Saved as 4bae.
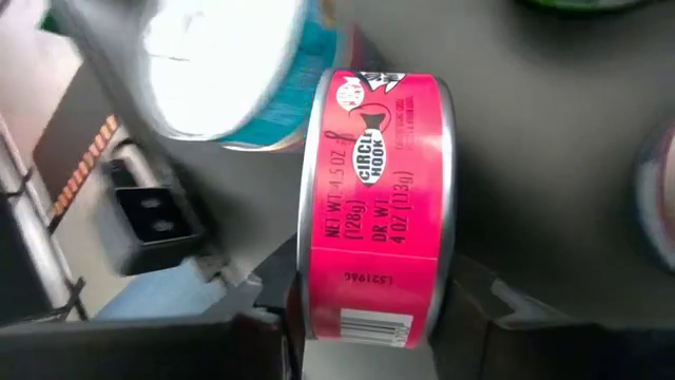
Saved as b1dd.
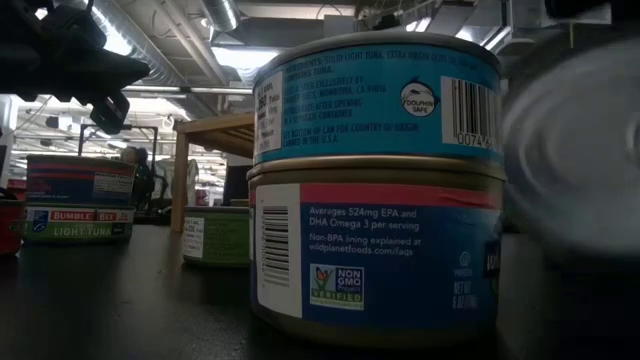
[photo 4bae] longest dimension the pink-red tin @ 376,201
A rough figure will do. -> 7 centimeters or so.
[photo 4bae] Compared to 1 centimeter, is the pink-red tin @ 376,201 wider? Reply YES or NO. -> YES
